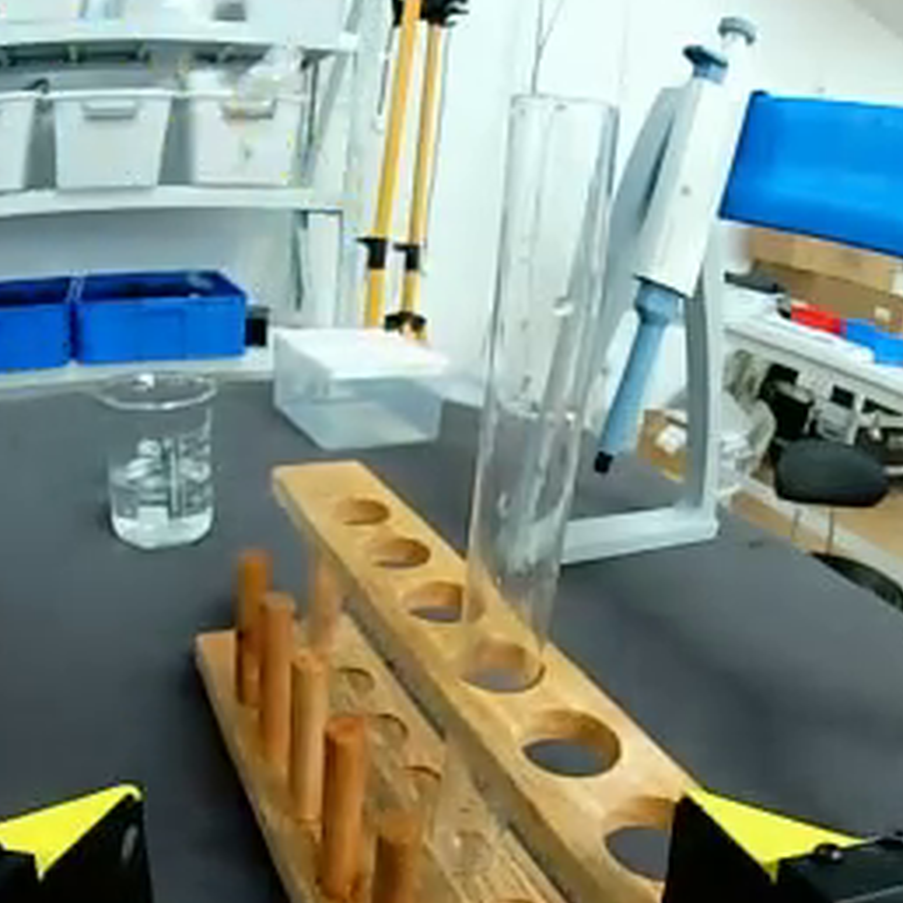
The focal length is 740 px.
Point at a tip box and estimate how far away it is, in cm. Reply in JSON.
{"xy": [348, 379], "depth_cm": 52.2}
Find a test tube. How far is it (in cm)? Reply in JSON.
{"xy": [540, 351], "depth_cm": 13.2}
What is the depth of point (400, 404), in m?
0.558
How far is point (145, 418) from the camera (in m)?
0.351
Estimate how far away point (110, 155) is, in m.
1.385
